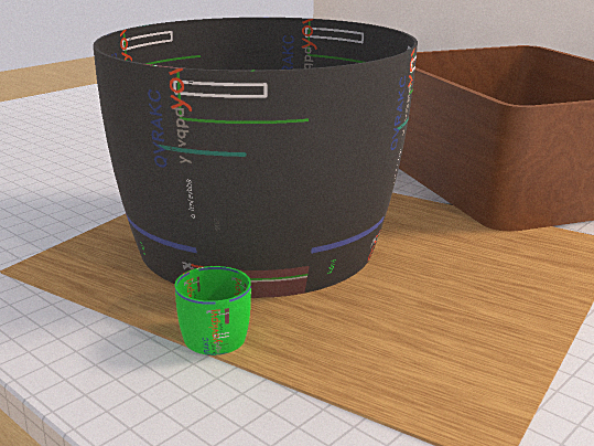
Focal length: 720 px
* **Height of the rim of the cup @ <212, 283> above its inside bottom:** 4.1 cm
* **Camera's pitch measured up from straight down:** 67°
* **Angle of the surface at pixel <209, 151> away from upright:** 5°
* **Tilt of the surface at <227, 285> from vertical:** 2°
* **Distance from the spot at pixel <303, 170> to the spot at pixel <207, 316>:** 12.1 cm
